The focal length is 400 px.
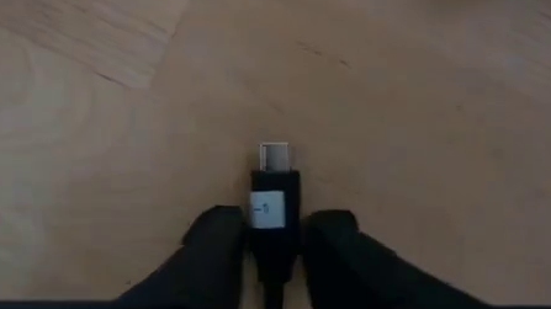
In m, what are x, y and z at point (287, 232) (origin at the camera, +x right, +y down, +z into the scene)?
(0.003, 0.018, 0.095)

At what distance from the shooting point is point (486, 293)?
107mm

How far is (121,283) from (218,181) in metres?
0.036

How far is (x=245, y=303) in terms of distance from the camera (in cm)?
10.0

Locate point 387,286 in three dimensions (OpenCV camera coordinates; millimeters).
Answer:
(17, 21, 65)

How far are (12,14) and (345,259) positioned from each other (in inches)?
3.86

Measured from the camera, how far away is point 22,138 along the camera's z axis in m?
0.094

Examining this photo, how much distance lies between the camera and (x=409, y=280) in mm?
68

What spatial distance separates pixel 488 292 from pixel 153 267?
3.37 inches

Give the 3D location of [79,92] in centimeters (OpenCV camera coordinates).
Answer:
(-4.9, -1.5, 9.5)

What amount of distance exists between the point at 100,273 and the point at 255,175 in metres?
0.047

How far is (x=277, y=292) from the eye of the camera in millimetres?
97

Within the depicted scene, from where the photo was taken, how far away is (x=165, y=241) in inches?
3.89

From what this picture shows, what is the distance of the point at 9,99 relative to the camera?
0.094 meters

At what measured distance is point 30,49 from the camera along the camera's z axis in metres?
0.094

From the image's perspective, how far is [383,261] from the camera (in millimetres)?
74

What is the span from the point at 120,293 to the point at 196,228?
31mm
